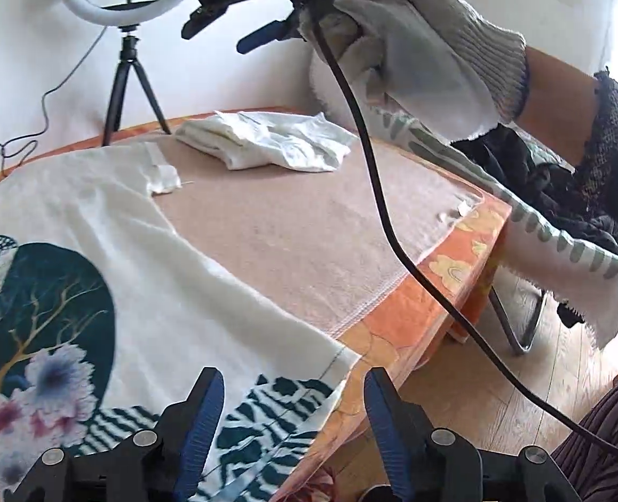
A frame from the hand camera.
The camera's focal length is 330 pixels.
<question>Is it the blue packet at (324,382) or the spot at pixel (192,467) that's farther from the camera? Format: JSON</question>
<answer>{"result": null}</answer>
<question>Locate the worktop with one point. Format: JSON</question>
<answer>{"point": [278, 233]}</answer>
